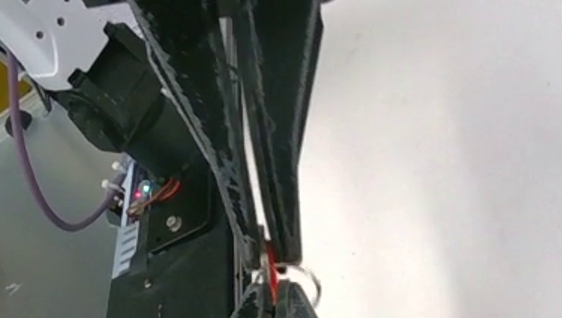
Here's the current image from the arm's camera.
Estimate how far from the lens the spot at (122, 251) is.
23.1 in
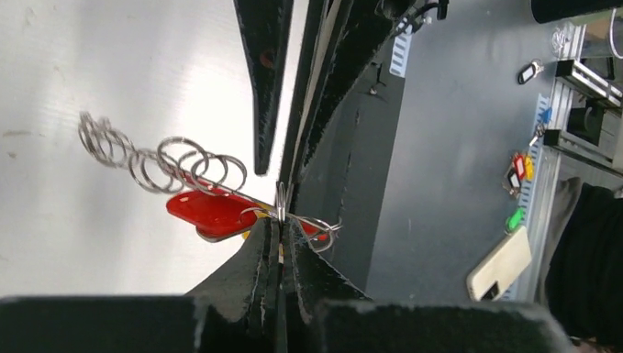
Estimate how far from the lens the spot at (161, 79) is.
13.3 in
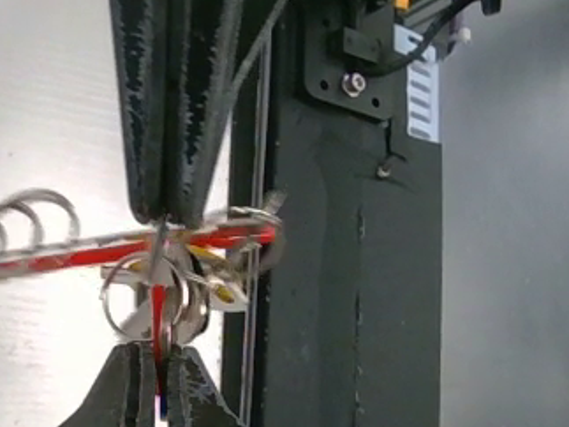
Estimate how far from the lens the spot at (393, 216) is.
19.0 in
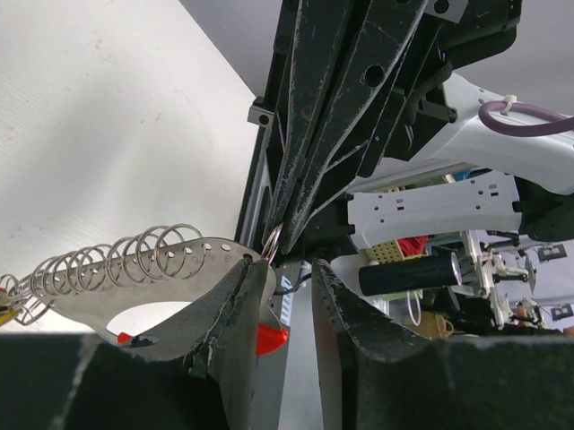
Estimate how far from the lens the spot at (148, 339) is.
2.8 in
